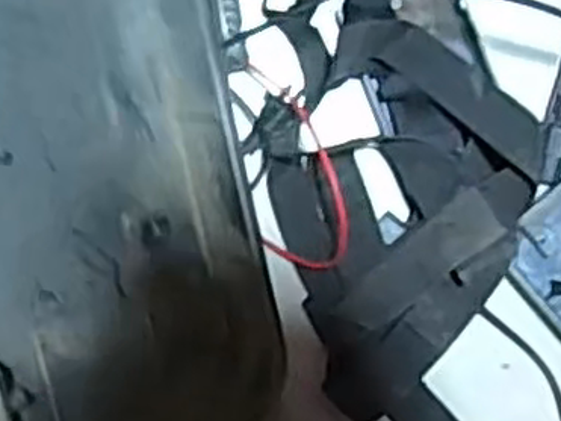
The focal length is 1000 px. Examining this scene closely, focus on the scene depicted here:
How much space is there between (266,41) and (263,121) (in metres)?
0.056

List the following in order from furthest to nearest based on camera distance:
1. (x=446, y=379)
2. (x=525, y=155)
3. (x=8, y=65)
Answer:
(x=446, y=379), (x=525, y=155), (x=8, y=65)

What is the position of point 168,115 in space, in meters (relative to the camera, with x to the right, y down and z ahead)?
(-0.032, -0.027, 0.281)

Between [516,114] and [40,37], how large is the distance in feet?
1.370

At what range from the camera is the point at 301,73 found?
0.687 m

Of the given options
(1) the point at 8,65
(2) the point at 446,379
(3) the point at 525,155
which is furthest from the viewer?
(2) the point at 446,379

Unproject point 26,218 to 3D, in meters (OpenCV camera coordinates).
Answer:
(-0.068, 0.002, 0.266)

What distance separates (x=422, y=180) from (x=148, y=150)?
1.333ft

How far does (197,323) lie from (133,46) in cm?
8.1

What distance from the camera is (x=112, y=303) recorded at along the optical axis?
0.909 feet

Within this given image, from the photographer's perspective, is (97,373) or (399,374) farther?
(399,374)

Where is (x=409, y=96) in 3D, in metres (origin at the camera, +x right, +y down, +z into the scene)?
(0.084, -0.074, 0.654)

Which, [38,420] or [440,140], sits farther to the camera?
[440,140]

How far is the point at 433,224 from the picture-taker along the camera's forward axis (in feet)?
2.115

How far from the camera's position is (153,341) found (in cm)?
28.4

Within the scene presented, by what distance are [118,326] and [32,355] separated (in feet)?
0.082

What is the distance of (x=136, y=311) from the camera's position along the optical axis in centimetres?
28.0

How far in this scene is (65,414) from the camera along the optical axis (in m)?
0.274

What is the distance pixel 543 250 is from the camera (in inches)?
27.20

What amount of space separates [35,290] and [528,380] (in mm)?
516

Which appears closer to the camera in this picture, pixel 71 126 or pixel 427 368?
pixel 71 126

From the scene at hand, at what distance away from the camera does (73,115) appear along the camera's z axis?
27.1cm

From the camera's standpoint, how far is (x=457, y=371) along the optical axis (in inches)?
27.50
